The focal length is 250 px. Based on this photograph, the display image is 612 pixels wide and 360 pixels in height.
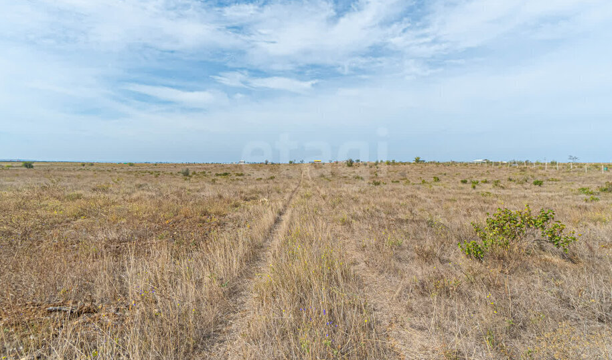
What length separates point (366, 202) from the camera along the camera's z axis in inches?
580

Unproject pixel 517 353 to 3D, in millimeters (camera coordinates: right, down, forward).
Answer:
(2506, 2057, 2781)

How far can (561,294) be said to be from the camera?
391 centimetres

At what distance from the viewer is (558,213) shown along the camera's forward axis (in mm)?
10290

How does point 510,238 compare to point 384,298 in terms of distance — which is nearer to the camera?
point 384,298

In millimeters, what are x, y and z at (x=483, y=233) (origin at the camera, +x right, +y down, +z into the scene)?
(4658, 1427, 6285)

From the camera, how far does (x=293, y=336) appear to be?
128 inches

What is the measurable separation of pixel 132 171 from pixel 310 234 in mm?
64537

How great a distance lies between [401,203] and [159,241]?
11640 mm

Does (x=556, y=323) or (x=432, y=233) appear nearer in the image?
(x=556, y=323)

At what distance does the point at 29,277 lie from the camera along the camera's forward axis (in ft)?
15.1

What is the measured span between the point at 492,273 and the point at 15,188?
26944 mm

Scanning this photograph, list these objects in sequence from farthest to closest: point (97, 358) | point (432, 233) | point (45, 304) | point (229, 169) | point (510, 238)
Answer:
point (229, 169) > point (432, 233) > point (510, 238) > point (45, 304) > point (97, 358)

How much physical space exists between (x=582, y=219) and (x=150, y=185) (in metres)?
28.8

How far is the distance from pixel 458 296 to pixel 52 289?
6882 mm

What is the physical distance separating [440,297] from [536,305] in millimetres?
1316

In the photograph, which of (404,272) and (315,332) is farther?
(404,272)

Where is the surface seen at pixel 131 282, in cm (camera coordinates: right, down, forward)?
(-317, 190, 464)

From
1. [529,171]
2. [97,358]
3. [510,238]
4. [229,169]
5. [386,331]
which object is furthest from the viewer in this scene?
[229,169]

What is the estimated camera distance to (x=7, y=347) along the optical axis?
9.42 feet

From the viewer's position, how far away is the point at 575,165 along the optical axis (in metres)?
58.1

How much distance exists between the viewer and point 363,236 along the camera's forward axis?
807 centimetres

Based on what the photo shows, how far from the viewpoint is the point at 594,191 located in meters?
17.3
